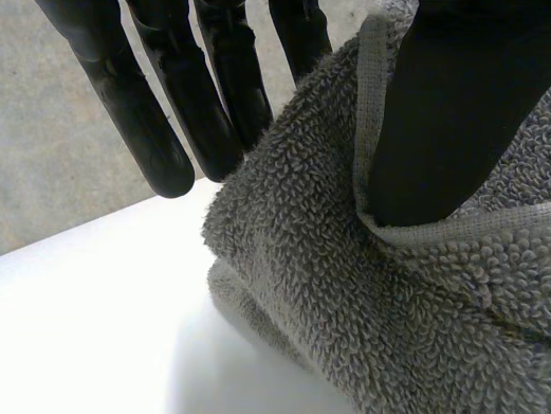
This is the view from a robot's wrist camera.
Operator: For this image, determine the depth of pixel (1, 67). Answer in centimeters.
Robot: Looks like 53.7 cm.
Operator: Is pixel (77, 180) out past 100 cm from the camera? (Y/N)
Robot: N
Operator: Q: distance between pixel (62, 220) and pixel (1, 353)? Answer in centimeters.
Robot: Somewhere around 32.1 cm.
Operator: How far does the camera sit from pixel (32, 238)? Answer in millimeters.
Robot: It's 608 mm away.
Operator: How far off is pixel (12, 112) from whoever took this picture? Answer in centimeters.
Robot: Maybe 55.5 cm.
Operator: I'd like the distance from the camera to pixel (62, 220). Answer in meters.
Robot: 0.610 m.
